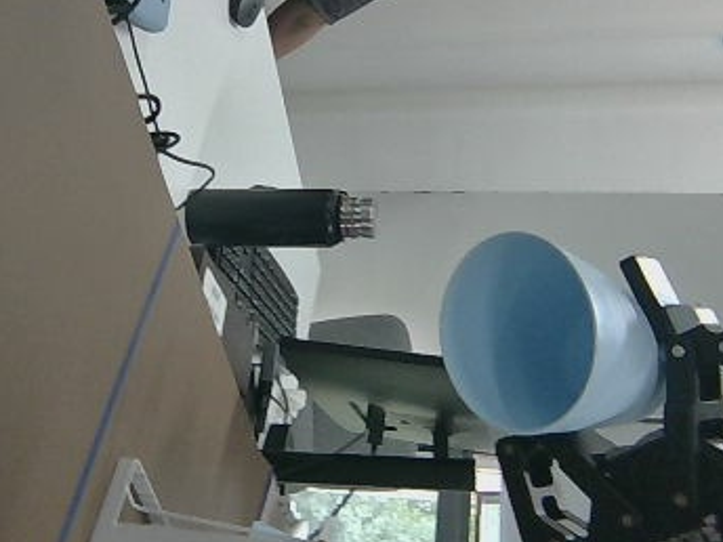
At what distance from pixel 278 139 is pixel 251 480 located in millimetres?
676

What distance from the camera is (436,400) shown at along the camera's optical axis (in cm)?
116.1

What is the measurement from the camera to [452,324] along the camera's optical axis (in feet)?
1.505

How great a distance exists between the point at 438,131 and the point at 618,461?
2.232 m

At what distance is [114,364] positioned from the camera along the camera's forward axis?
727mm

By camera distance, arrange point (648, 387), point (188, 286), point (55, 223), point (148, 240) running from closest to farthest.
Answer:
point (648, 387) → point (55, 223) → point (148, 240) → point (188, 286)

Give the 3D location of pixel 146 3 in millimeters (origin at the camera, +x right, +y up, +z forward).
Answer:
(-213, 266, 946)

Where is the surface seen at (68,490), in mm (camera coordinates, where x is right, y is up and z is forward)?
(-199, -149, 653)

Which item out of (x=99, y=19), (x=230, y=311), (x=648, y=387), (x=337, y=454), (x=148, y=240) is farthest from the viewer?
(x=337, y=454)

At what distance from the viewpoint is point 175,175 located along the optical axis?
44.46 inches

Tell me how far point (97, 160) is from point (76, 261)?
0.080 metres

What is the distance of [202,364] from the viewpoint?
92.2 cm

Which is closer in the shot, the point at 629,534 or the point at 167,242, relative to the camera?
the point at 629,534

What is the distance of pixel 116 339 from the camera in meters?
0.727

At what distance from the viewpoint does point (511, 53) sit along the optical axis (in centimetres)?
261.2

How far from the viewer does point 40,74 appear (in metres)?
0.604

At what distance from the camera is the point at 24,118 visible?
0.584 m

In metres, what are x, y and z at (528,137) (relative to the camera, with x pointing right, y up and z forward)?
(0.430, 0.347, 2.578)

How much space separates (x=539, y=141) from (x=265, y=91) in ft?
4.003

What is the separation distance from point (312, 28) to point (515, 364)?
151.5 cm

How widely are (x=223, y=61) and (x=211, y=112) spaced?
8.9 cm

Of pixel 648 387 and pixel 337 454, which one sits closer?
pixel 648 387

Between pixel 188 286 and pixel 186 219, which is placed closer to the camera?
pixel 188 286
